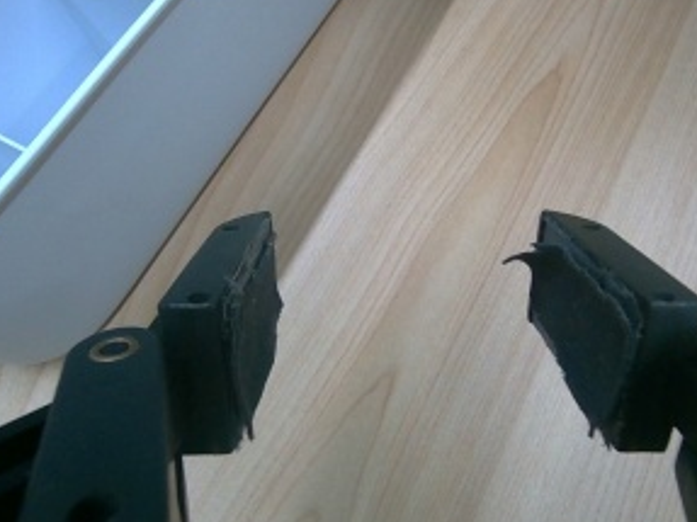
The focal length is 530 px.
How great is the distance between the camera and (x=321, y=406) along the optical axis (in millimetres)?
172

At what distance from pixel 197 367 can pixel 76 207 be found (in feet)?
0.268

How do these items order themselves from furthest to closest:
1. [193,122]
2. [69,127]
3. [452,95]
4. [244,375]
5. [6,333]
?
1. [452,95]
2. [193,122]
3. [6,333]
4. [69,127]
5. [244,375]

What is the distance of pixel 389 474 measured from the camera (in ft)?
0.537

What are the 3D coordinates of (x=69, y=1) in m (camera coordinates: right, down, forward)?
(-0.099, -0.092, 0.189)

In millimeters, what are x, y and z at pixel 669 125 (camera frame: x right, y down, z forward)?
(127, -54, 203)

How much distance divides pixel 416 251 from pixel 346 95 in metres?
0.074

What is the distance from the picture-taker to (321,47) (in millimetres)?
227

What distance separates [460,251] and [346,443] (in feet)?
0.252

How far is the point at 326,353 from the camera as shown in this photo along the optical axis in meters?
0.179

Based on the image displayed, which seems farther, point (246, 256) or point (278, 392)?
point (278, 392)

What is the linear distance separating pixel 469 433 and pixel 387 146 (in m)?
0.110

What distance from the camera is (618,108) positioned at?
0.680 ft

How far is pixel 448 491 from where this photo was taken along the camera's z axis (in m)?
0.161

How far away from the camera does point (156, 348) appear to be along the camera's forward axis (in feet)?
0.250

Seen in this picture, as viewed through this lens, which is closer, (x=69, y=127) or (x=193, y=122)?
(x=69, y=127)

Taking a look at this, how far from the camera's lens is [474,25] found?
22.7 centimetres

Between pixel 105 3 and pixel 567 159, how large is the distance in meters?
0.174

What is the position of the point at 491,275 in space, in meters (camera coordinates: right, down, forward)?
(0.051, 0.005, 0.185)

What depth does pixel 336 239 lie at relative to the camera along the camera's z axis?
194 millimetres

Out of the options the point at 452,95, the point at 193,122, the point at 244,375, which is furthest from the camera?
the point at 452,95

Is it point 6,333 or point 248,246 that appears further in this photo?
point 6,333

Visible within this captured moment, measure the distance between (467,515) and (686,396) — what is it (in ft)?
0.374
